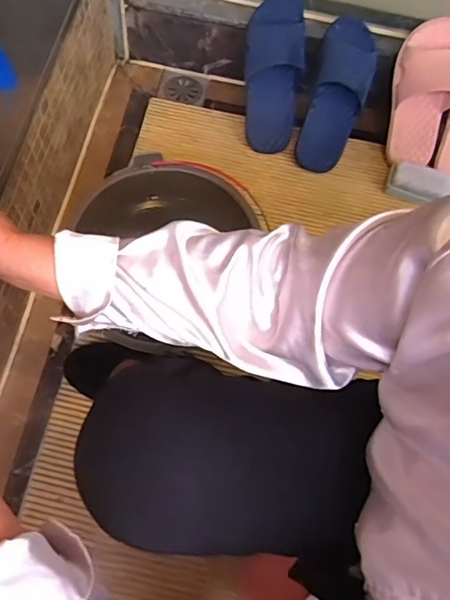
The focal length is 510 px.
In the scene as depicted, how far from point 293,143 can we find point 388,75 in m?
0.259

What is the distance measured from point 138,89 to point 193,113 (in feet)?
0.478

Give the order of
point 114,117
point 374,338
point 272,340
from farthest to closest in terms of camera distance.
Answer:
point 114,117
point 272,340
point 374,338

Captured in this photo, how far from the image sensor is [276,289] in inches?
15.38

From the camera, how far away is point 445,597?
0.838ft

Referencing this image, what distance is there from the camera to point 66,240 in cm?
38.8

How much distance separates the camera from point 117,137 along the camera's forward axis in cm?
103.0

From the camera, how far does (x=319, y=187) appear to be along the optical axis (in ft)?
3.360

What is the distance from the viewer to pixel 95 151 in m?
0.985

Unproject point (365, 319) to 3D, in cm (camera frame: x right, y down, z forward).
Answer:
(8.5, 1.0, 32.7)

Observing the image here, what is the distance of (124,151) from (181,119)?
141mm

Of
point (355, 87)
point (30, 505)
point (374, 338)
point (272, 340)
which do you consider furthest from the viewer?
point (355, 87)

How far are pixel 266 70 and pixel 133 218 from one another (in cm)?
40.0

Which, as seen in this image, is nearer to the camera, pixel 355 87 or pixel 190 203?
pixel 190 203

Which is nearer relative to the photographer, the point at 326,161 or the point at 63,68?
the point at 63,68

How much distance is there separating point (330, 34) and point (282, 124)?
0.621 ft

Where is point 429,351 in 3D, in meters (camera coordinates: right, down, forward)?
(0.103, 0.024, 0.279)

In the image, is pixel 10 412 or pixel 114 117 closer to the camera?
pixel 10 412

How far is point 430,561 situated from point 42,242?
0.316m

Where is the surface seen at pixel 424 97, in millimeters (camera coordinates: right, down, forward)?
(371, -382, 953)

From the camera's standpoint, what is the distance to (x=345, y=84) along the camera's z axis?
92.6 centimetres

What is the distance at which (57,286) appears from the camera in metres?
0.395

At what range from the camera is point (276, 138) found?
1.029 m
